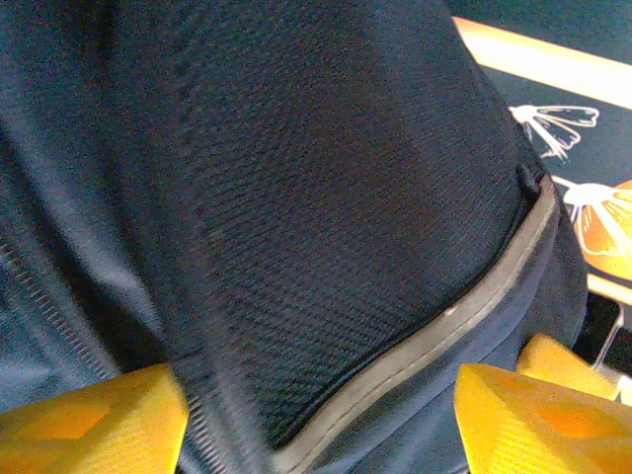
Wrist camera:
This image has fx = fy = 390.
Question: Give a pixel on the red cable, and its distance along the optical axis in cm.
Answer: not in the image

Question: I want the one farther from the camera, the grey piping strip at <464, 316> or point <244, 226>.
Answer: the grey piping strip at <464, 316>

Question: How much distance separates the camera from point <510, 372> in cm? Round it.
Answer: 8 cm

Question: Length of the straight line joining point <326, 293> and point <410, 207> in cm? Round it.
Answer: 4 cm

